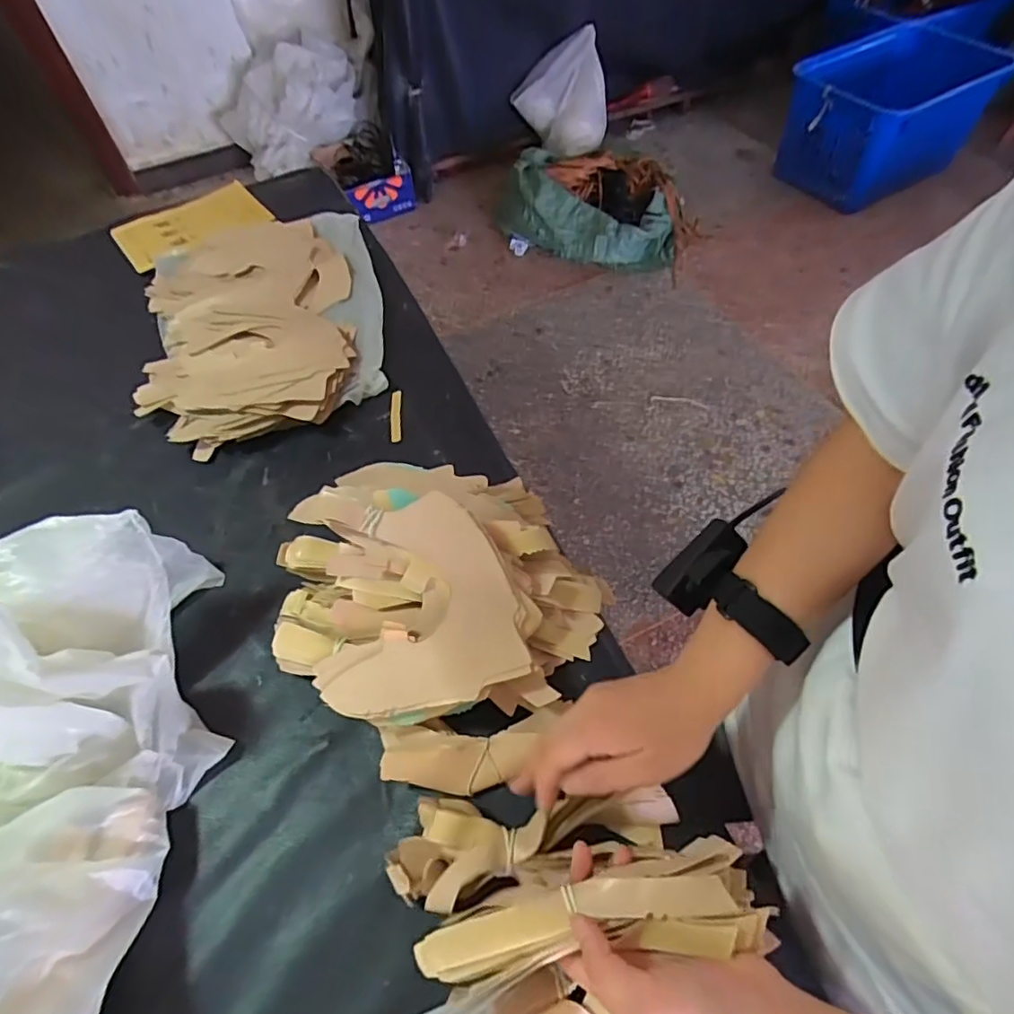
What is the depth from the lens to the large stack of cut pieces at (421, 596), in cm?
50.4
